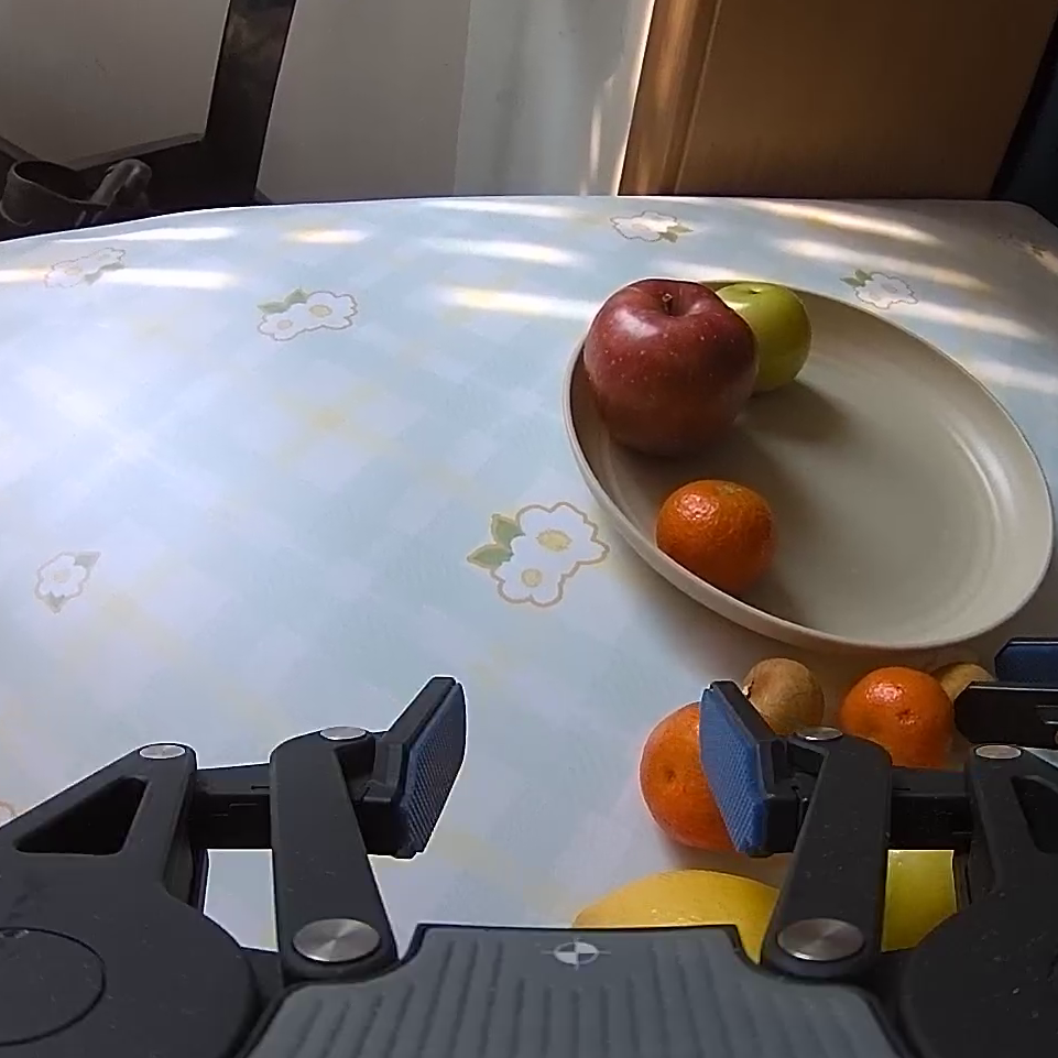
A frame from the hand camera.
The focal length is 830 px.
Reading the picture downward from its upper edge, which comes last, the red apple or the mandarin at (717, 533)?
The mandarin

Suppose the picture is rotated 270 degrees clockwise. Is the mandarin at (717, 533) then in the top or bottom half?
Top

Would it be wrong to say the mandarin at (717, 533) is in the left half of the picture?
Yes

